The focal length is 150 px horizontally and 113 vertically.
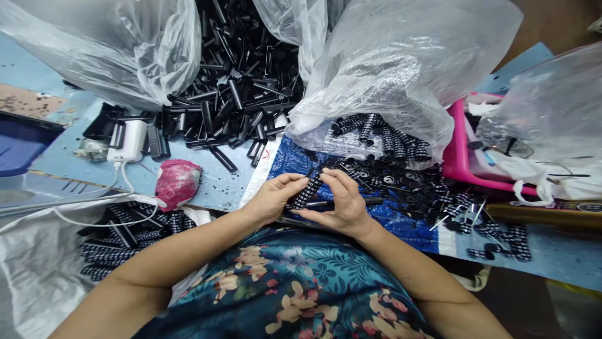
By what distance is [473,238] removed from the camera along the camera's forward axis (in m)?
0.373

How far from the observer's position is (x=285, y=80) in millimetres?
420

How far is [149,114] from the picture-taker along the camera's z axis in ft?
1.297

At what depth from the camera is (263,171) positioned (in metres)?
0.358

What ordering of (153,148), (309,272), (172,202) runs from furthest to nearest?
1. (153,148)
2. (172,202)
3. (309,272)

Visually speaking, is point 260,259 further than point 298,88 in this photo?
No

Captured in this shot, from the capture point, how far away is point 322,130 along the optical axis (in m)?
0.413

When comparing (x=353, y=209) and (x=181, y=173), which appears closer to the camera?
(x=353, y=209)

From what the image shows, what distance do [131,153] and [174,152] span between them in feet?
0.295

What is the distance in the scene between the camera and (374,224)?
270 mm

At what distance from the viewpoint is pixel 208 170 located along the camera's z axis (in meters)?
0.358

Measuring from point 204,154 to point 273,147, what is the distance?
0.183 meters

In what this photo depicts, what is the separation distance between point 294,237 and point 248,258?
0.347 feet

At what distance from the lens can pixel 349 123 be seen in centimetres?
41.0

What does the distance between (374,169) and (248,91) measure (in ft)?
1.411

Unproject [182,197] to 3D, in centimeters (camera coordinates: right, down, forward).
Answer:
(-25.4, 7.7, 29.8)

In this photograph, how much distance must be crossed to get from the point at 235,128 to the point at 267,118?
0.099 metres

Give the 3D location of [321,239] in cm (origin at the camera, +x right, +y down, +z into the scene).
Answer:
(4.1, 19.2, 31.3)

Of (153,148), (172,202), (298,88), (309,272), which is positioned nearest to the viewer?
(309,272)

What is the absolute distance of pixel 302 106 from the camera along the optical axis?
19.6 centimetres

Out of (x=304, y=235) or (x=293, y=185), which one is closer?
(x=293, y=185)

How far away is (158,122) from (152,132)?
0.145 ft

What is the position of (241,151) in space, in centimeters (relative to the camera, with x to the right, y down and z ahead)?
(-15.7, -6.2, 38.2)
